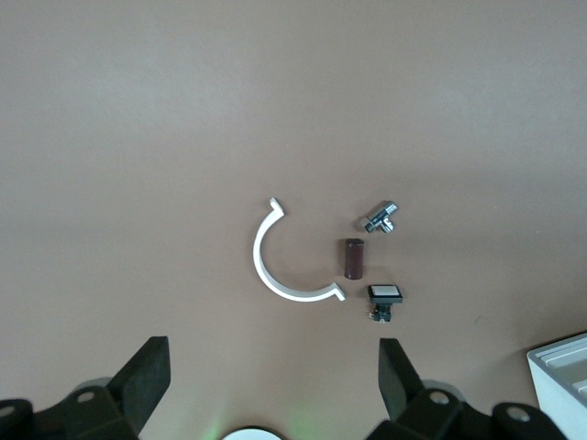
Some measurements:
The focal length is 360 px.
Please tell me the depth of the spot at pixel (23, 79) as seen from the camera. (Unit: cm) -> Roughly 50.5 centimetres from the viewpoint.
Does the spot at pixel (389, 404) appear deeper in the image than the spot at pixel (118, 156)? Answer yes or no. -> no
Camera distance of the spot at pixel (347, 54)? (Unit: cm) -> Somewhere near 50.1 centimetres.
What's the depth to the spot at pixel (68, 90)? (Unit: cm) -> 50.9 centimetres, roughly.
what depth is the spot at pixel (47, 105) at
(Unit: cm) -> It's roughly 51.5 centimetres from the lens.
Depth reading at the spot at pixel (12, 278)? (Unit: cm) -> Maybe 58.4 centimetres.
Between the spot at pixel (23, 79) and the spot at pixel (389, 404), what's the distance? (Unit: cm) -> I get 62.9 centimetres.
